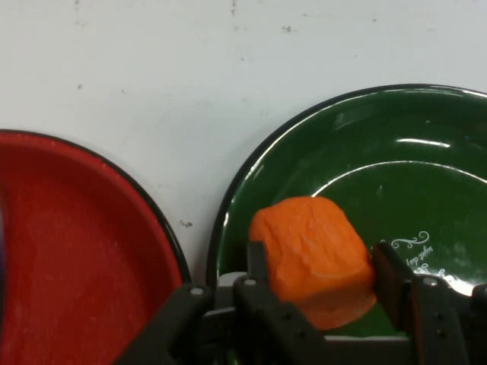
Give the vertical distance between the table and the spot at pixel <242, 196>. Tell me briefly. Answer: Measured up from the table, the spot at pixel <242, 196> is at 1.2 inches.
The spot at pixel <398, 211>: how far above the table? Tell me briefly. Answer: The spot at pixel <398, 211> is 0.0 inches above the table.
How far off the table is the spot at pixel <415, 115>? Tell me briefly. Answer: Relative to the table, the height of the spot at pixel <415, 115> is 0.9 inches.
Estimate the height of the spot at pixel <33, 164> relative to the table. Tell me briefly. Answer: Relative to the table, the height of the spot at pixel <33, 164> is 1.0 inches.
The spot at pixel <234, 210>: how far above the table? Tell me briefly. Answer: The spot at pixel <234, 210> is 1.2 inches above the table.
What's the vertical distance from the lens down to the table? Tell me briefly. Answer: The camera is 9.6 inches above the table.
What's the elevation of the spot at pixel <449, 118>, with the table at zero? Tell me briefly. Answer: Relative to the table, the height of the spot at pixel <449, 118> is 0.8 inches.
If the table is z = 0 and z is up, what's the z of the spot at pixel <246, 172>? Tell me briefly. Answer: Relative to the table, the height of the spot at pixel <246, 172> is 1.3 inches.
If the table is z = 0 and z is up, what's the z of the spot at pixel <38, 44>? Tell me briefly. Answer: The spot at pixel <38, 44> is 0.0 inches above the table.
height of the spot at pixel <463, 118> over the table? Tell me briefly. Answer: Measured up from the table, the spot at pixel <463, 118> is at 0.9 inches.
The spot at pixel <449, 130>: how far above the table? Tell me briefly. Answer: Relative to the table, the height of the spot at pixel <449, 130> is 0.6 inches.
